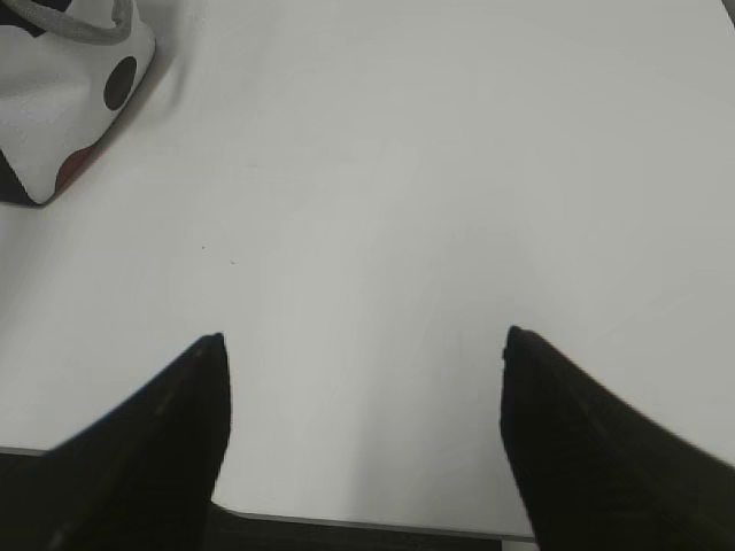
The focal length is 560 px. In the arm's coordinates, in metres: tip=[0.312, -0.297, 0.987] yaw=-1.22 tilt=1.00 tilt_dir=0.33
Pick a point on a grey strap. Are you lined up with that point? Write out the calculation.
Grey strap: pixel (49, 20)
Going straight down, the gripper lands at: (341, 526)
Error right in the image ≈ -0.197 m
Error up in the image ≈ 0.293 m
Image right, in the arm's axes = (cos(yaw), sin(yaw)) = (cos(-1.22), sin(-1.22)) = (0.344, -0.939)
Image up, in the arm's axes = (-sin(yaw), cos(yaw)) = (0.939, 0.344)
Move = error right × image right + error up × image up = -0.197 × (0.344, -0.939) + 0.293 × (0.939, 0.344) = (0.207, 0.286) m
Goal = tip + move = (0.312, -0.297) + (0.207, 0.286) = (0.519, -0.011) m
Distance to move = √(0.207² + 0.286²) = 0.353 m
Lined up (within 0.02 m)? 0.353 ≥ 0.02, so no
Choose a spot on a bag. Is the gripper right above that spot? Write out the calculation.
Bag: pixel (75, 56)
Going straight down, the gripper lands at: (341, 526)
Error right in the image ≈ -0.200 m
Error up in the image ≈ 0.308 m
Image right, in the arm's axes = (cos(yaw), sin(yaw)) = (cos(-1.22), sin(-1.22)) = (0.344, -0.939)
Image up, in the arm's axes = (-sin(yaw), cos(yaw)) = (0.939, 0.344)
Move = error right × image right + error up × image up = -0.200 × (0.344, -0.939) + 0.308 × (0.939, 0.344) = (0.220, 0.294) m
Goal = tip + move = (0.312, -0.297) + (0.220, 0.294) = (0.532, -0.003) m
Distance to move = √(0.220² + 0.294²) = 0.367 m
Lined up (within 0.02 m)? 0.367 ≥ 0.02, so no
